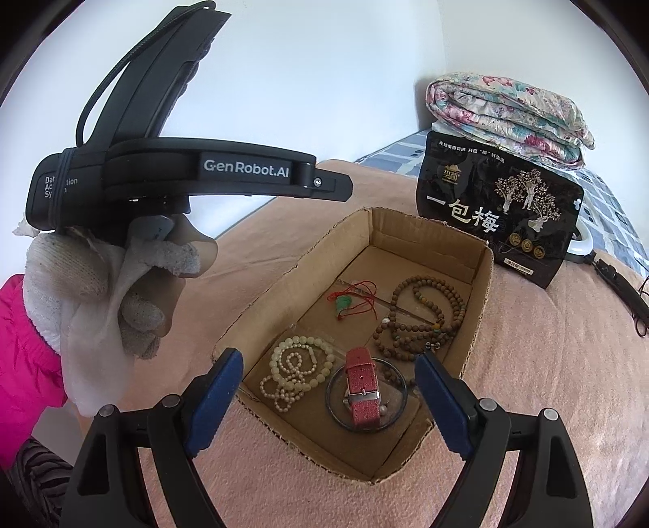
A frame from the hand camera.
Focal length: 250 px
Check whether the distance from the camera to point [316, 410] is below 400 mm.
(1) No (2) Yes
(2) Yes
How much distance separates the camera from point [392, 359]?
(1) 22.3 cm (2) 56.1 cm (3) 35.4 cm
(1) 22.3 cm
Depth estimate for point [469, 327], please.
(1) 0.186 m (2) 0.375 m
(1) 0.186 m
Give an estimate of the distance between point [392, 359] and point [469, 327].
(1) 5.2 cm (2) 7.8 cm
(2) 7.8 cm
